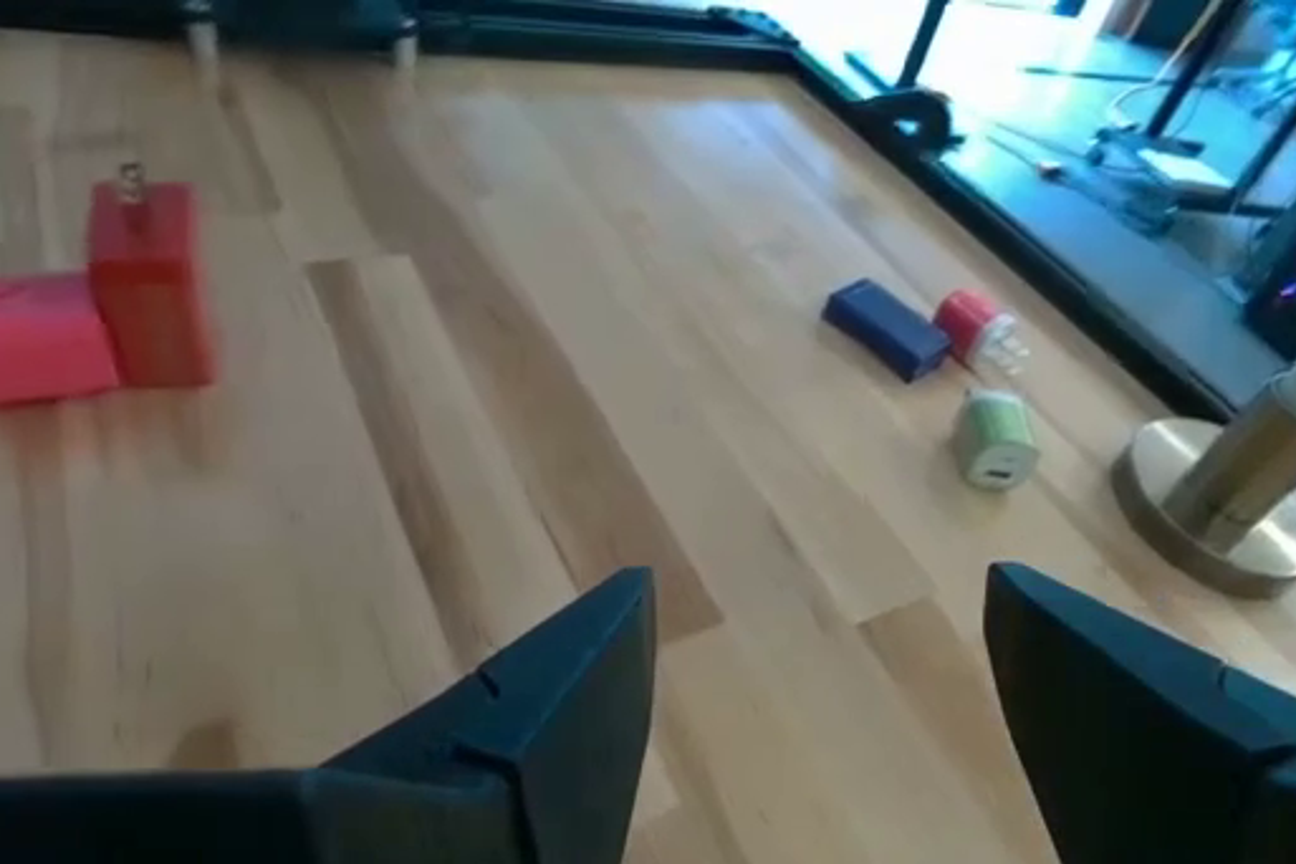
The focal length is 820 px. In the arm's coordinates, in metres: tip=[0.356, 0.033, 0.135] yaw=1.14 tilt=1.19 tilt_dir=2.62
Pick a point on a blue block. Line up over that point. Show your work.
Blue block: at (862, 312)
Spot straight below the gripper: below the image
Offset right in the image ≈ 0.071 m
Offset up in the image ≈ 0.290 m
Image right, in the arm's axes = (cos(yaw), sin(yaw)) = (cos(1.14), sin(1.14)) = (0.418, 0.909)
Image up, in the arm's axes = (-sin(yaw), cos(yaw)) = (-0.909, 0.418)
Move = offset right × image right + offset up × image up = 0.071 × (0.418, 0.909) + 0.290 × (-0.909, 0.418) = (-0.234, 0.186) m
Target = tip + move = (0.356, 0.033) + (-0.234, 0.186) = (0.122, 0.219) m
Length of the move = √((-0.234)² + 0.186²) = 0.299 m
Lined up to begin with (within 0.02 m)? 0.299 ≥ 0.02, so no
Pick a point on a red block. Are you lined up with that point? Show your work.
Red block: at (145, 231)
Spot straight below the gripper: below the image
Offset right in the image ≈ -0.197 m
Offset up in the image ≈ 0.172 m
Image right, in the arm's axes = (cos(yaw), sin(yaw)) = (cos(1.14), sin(1.14)) = (0.418, 0.909)
Image up, in the arm's axes = (-sin(yaw), cos(yaw)) = (-0.909, 0.418)
Move = offset right × image right + offset up × image up = -0.197 × (0.418, 0.909) + 0.172 × (-0.909, 0.418) = (-0.239, -0.107) m
Target = tip + move = (0.356, 0.033) + (-0.239, -0.107) = (0.117, -0.074) m
Length of the move = √((-0.239)² + (-0.107)²) = 0.262 m
Lined up (within 0.02 m)? 0.262 ≥ 0.02, so no
